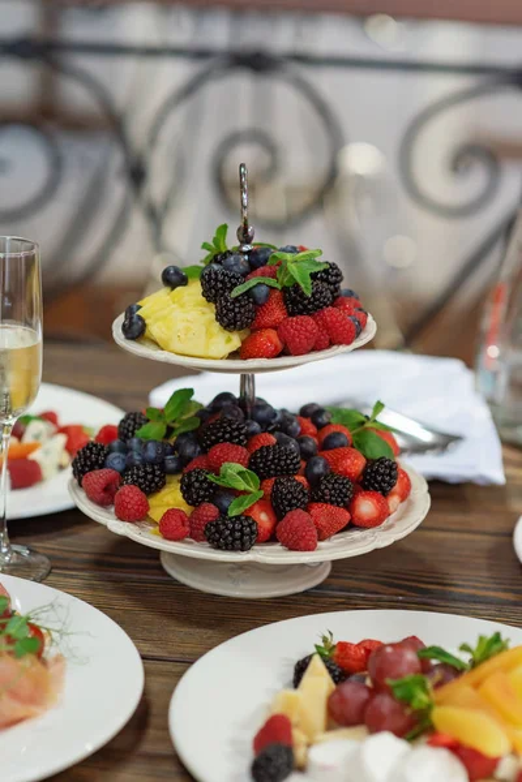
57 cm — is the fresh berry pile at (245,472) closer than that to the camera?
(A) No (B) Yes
A
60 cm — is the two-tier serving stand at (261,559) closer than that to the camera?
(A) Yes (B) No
B
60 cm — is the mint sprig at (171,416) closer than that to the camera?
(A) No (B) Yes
A
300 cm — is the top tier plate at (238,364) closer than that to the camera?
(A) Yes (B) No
A
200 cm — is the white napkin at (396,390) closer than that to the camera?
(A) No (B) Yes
B
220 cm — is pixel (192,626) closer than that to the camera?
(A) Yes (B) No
A
